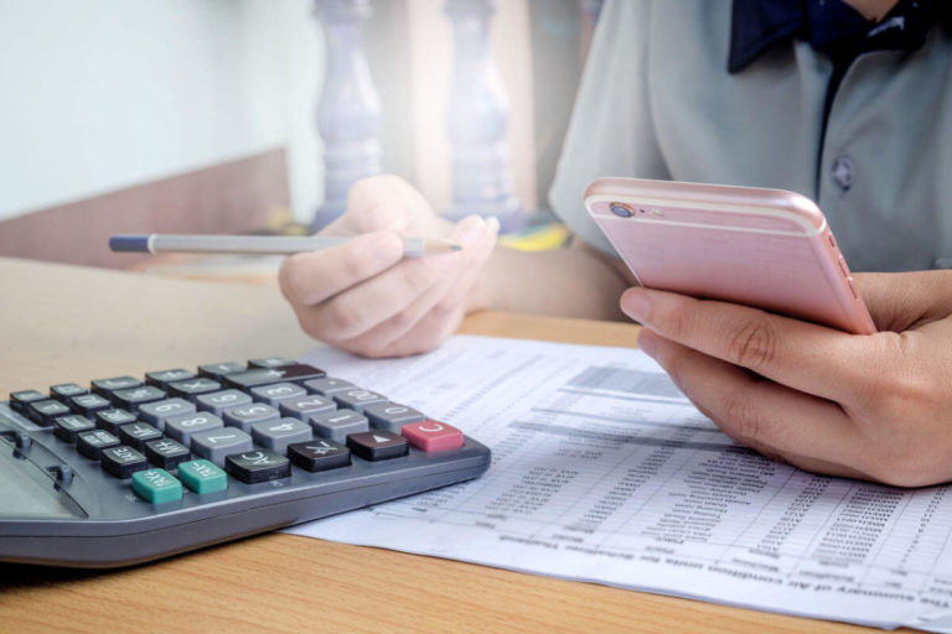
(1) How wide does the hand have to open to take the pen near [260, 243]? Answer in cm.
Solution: 0.8cm
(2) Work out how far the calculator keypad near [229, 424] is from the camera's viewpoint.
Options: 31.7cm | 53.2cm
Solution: 53.2cm
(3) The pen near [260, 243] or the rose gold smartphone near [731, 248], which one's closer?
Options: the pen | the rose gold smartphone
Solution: the rose gold smartphone
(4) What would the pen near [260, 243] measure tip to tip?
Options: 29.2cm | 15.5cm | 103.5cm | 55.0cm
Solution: 15.5cm
